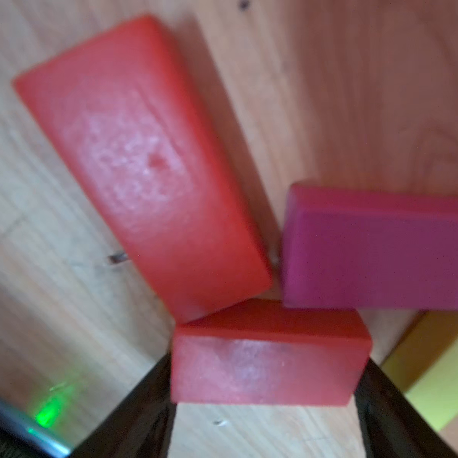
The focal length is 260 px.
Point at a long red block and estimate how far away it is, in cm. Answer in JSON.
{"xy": [258, 353], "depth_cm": 7.5}
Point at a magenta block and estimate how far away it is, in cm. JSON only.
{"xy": [378, 250], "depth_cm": 6.7}
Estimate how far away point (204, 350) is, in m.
0.073
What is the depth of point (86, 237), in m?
0.072
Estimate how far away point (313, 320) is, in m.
0.081
